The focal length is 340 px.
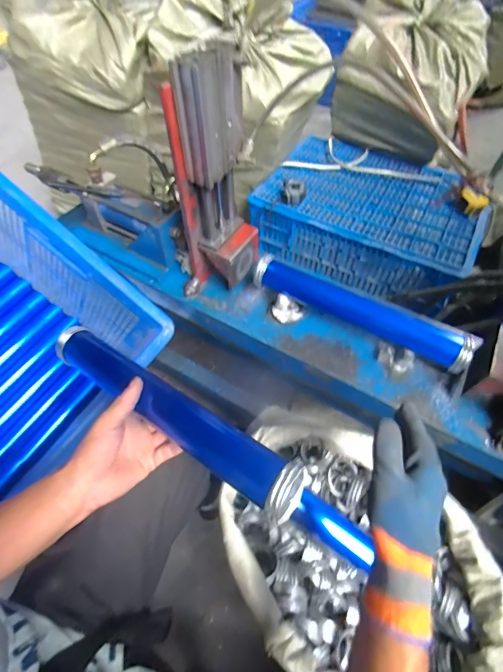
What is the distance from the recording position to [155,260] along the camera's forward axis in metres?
0.65

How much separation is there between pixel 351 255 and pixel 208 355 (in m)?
0.55

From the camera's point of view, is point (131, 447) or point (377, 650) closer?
point (377, 650)

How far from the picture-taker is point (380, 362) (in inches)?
21.57

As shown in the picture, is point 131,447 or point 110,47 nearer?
point 131,447

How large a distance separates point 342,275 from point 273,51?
58.0 cm

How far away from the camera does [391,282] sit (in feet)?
3.14

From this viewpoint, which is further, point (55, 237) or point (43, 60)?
point (43, 60)

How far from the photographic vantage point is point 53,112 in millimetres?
994

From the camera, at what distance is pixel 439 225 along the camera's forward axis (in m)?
0.92

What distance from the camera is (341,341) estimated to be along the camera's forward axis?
1.882 feet

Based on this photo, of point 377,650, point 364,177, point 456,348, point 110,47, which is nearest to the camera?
point 377,650

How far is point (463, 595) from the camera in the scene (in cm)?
46.5

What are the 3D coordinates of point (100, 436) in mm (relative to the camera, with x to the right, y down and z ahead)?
(-157, 106, 349)

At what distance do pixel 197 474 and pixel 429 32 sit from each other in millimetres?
1165

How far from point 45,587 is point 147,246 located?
52.4 centimetres

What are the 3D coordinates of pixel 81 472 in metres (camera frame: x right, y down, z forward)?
(-0.173, 0.139, 0.342)

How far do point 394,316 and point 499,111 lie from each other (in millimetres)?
2325

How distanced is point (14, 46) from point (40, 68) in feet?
0.60

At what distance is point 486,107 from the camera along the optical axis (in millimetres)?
2022

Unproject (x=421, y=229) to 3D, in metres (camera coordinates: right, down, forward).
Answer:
(0.462, -0.285, 0.912)

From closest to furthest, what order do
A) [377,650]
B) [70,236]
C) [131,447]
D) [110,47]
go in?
1. [377,650]
2. [131,447]
3. [70,236]
4. [110,47]

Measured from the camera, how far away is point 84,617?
15.86 inches
